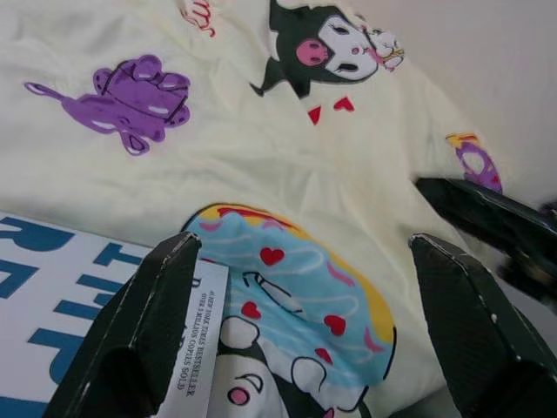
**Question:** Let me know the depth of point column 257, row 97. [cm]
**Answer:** Roughly 34.1 cm from the viewpoint.

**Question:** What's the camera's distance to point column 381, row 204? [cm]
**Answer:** About 30.7 cm.

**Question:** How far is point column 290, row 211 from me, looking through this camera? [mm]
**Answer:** Looks like 259 mm.

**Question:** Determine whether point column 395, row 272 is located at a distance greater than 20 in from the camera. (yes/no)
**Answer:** no

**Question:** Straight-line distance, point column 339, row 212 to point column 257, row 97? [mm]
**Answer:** Approximately 144 mm.

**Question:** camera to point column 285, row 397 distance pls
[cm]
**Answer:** It's about 18.8 cm away.

